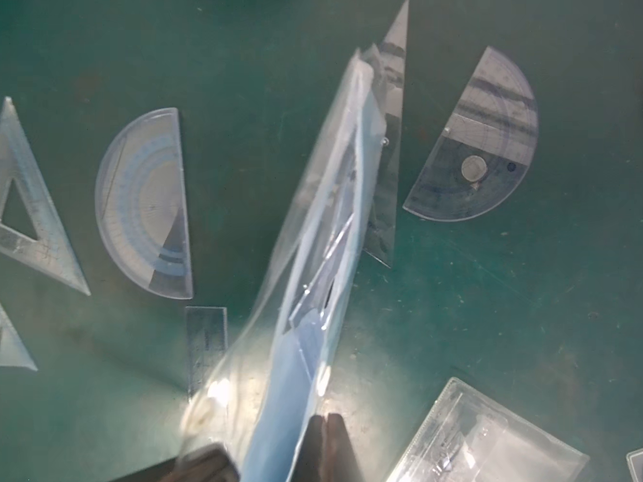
The half-round protractor near (475, 167) sits 6.9 inches from the camera.
To fit around the half-round protractor near (475, 167), the fingers should spread 1.9 inches.
